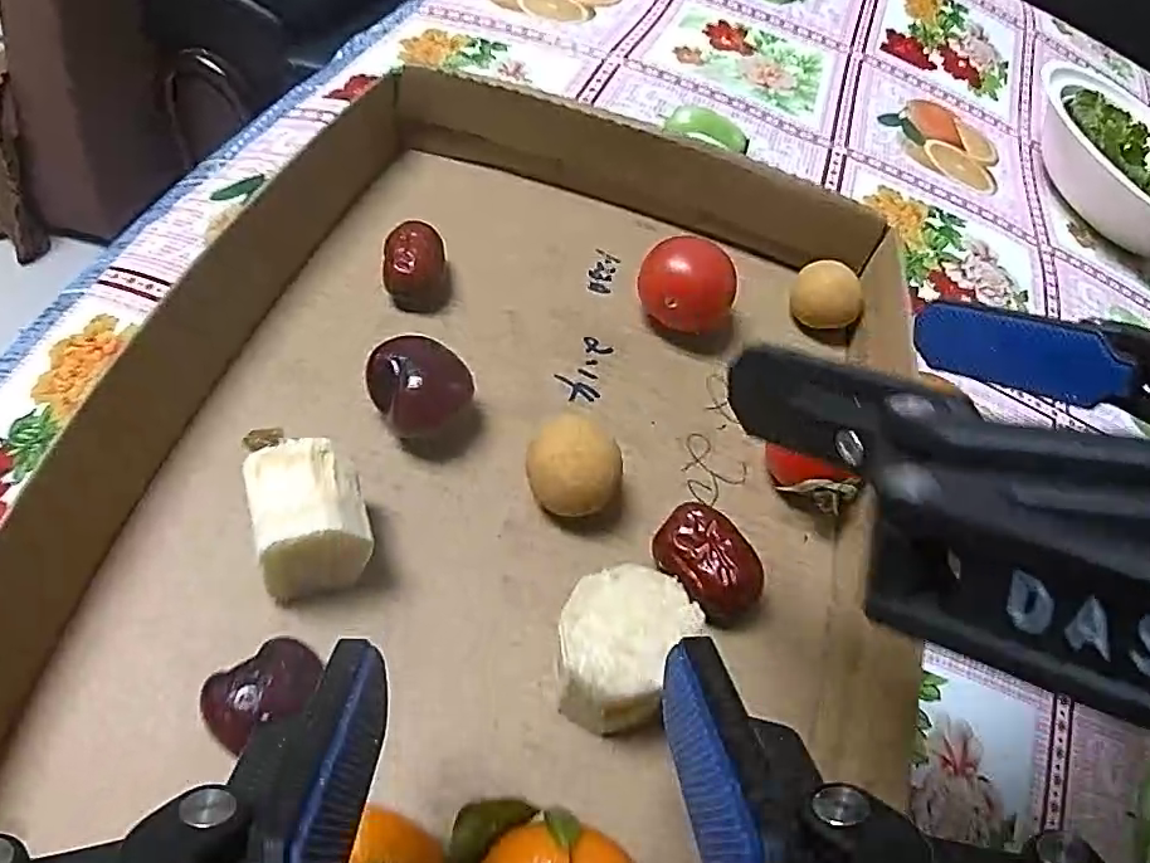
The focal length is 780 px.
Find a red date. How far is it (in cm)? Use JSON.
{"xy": [697, 544], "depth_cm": 19.0}
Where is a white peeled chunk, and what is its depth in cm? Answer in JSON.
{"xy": [306, 503], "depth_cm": 17.0}
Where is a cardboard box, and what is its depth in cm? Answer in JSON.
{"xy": [47, 720], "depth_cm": 16.1}
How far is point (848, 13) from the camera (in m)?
0.416
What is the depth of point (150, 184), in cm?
132.4
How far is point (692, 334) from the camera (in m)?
0.257
